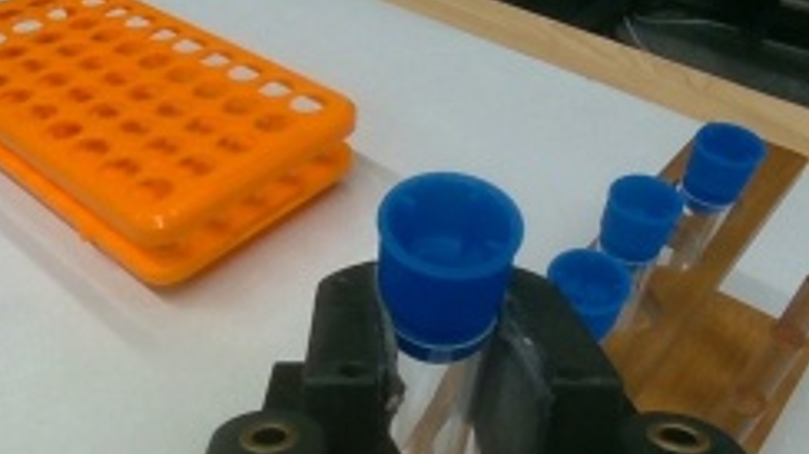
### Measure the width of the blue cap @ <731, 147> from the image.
0.016 m

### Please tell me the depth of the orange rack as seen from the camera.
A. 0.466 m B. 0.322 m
B

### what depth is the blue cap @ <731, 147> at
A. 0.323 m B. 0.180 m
B

